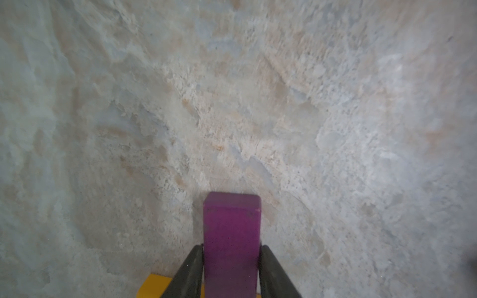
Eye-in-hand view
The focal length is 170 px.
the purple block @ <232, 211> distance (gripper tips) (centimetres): 3.1
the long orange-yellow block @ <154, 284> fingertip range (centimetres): 5.4
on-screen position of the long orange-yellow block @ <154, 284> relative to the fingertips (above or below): below
